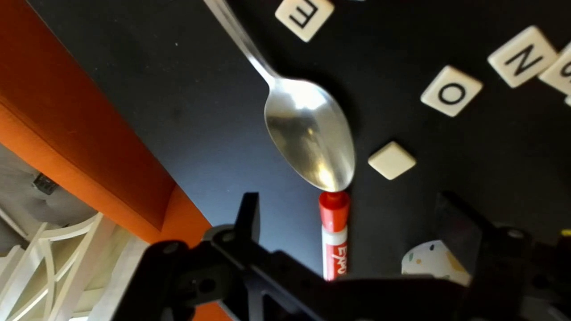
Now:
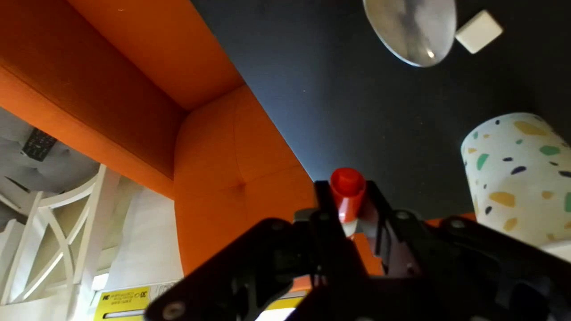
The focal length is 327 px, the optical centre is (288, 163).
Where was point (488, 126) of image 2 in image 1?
[423, 249]
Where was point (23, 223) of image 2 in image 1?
[24, 250]
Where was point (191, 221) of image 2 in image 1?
hidden
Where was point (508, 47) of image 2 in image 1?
[427, 178]
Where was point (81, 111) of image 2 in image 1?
[79, 158]
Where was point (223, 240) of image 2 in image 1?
hidden
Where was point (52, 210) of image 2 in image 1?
[51, 244]
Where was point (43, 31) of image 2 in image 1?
[60, 84]
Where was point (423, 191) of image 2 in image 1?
hidden
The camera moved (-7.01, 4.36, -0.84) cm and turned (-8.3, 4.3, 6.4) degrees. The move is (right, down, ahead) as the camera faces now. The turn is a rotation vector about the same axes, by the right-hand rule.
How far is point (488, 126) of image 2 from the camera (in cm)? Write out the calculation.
Match in image 1: (423, 249)
Lens distortion: small
Without the rotation = (423, 249) rotated by (8.3, -4.3, -6.4) degrees = (398, 185)
Disparity in x = 398 − 488 = -90 px
Pixels from centre = 398 − 288 = 110 px
Depth = (focal length × move right − pixels from centre × move ahead) ÷ disparity = (327 × (-7.01) − 110 × (-0.84)) ÷ (-90) = (-2292.27 − (-92.4)) ÷ (-90) = -2199.87 ÷ (-90) = 24.4 cm
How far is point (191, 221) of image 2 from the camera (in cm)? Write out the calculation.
Match in image 1: hidden, so can't triangulate
Estimated depth ≈ 68.0 cm
